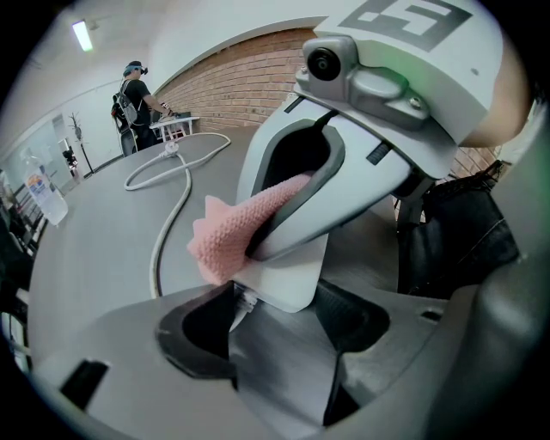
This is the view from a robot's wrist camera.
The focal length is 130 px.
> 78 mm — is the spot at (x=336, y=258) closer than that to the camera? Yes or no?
No
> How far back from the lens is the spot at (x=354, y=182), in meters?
0.066 m
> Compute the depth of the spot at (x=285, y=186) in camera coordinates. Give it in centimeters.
9.6 cm
